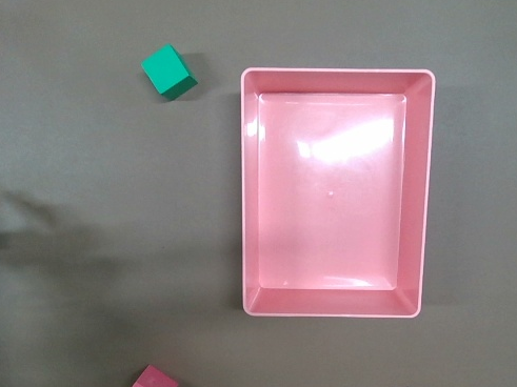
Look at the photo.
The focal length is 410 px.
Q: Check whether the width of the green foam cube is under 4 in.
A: yes
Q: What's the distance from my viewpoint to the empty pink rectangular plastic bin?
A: The empty pink rectangular plastic bin appears at a camera distance of 24.5 in.
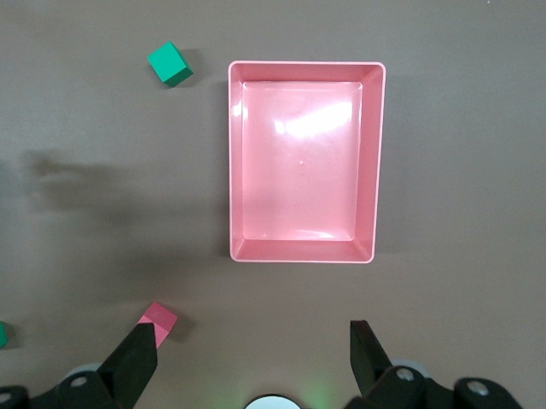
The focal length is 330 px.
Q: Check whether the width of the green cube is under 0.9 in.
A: no
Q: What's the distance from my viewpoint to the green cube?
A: The green cube appears at a camera distance of 21.7 in.
